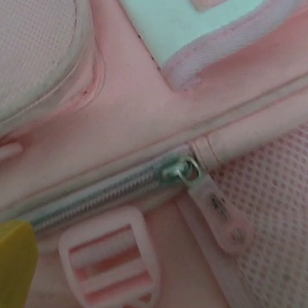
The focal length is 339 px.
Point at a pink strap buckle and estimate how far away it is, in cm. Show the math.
Location: (111, 260)
Edges: (68, 282), (155, 254)
Size in pixels = √((155 − 68)² + (282 − 254)²) = 91 px
Physical size ≈ 3.2 cm
Depth = focal length × physical size / size in pixels = 339 × 3.2 / 91 = 11.9 cm
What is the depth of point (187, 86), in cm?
13.1
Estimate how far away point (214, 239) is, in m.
0.12
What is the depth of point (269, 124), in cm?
12.5
